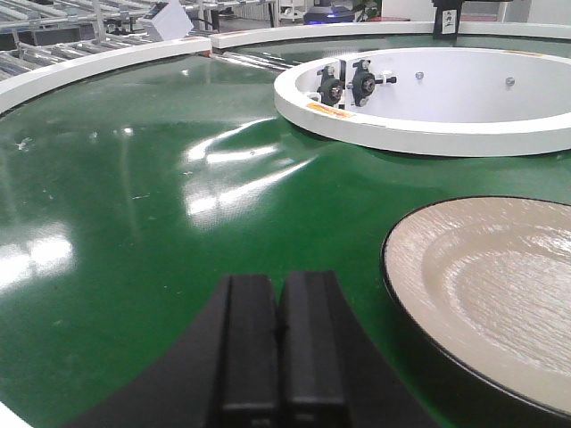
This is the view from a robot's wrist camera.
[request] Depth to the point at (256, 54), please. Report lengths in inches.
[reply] 47.6
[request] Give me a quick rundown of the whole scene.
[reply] A glossy green surface with a white curved border fills most of the view, and a flat beige rounded object sits at the right. Behind it is a white round-edged structure with some dark mechanical-looking parts, and more equipment is in the background. Dark gripper parts show at the bottom edge.
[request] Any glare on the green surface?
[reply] Yes, bright white reflections on the left.
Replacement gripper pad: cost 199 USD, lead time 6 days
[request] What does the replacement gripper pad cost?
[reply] The replacement gripper pad costs 199 USD.
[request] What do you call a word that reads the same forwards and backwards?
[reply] It's called a palindrome.
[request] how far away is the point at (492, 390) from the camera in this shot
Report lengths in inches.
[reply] 9.0
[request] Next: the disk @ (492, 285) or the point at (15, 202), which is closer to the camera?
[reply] disk @ (492, 285)
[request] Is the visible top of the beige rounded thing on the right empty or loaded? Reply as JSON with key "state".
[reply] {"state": "empty"}
